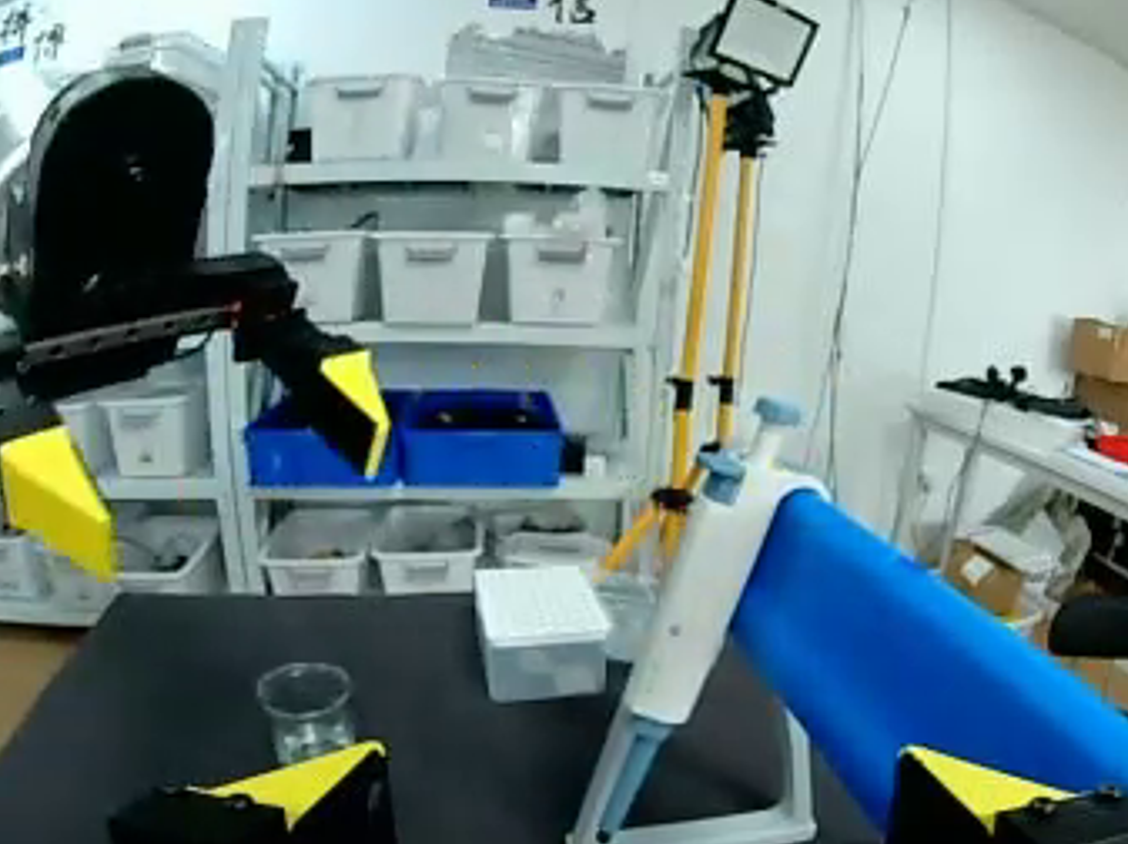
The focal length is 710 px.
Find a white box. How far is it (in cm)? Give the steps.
Pixel: (540, 614)
Edge pixels: (480, 636), (604, 636)
Span in pixels = 604 - 480 = 124 px
Actual span: about 10.2 cm
Depth = focal length * actual span / span in pixels = 710 * 10.2 / 124 = 58.4 cm
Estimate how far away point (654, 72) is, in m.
2.08
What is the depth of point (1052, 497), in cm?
277.9
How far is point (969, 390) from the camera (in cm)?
217.3
